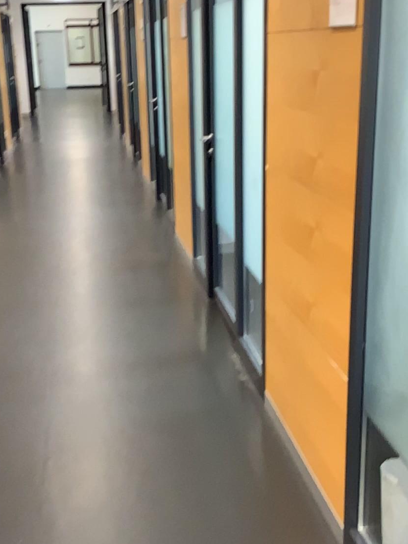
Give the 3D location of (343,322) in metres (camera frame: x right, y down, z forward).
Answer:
(0.42, 0.15, 2.35)

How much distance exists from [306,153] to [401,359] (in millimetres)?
858

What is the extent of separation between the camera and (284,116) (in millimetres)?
2573

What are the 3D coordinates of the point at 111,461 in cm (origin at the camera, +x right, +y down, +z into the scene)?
(-36, 74, 301)

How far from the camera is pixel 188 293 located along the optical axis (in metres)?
4.88

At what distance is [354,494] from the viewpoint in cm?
240

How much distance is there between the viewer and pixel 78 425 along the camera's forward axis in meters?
3.32

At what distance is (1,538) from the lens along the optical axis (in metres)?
2.55

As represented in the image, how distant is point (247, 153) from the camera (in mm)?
3673

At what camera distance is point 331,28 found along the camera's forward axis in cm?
236

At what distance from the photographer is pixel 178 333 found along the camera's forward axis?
4.29m

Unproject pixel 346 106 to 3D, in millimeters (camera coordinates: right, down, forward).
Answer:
(428, -498, 2359)

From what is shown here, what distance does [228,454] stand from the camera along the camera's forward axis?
120 inches

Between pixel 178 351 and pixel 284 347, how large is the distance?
121 centimetres
